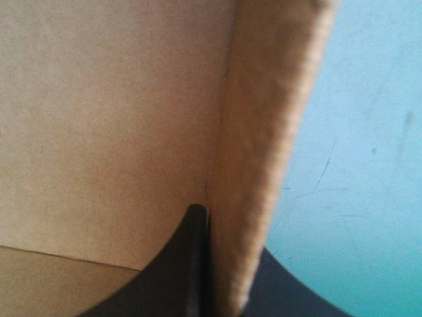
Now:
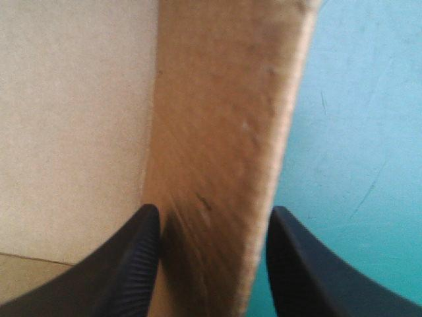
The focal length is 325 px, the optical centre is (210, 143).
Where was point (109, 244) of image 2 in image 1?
on the gripper
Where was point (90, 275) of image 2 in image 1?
on the gripper
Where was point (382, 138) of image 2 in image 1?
[336, 126]
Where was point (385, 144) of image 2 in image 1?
[338, 130]
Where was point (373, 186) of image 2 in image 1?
[334, 160]
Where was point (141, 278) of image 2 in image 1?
on the gripper
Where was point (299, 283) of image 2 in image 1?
on the gripper
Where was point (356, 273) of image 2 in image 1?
on the gripper
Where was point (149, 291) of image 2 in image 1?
on the gripper
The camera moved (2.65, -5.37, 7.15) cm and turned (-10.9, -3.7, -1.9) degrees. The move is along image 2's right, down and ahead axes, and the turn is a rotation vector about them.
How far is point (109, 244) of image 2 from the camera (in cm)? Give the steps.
Same point in image 1: it moves with the camera, so can't triangulate
Depth by eye: about 8.9 cm
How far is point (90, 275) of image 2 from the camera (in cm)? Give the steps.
Same point in image 1: it moves with the camera, so can't triangulate
Depth by eye: about 7.4 cm
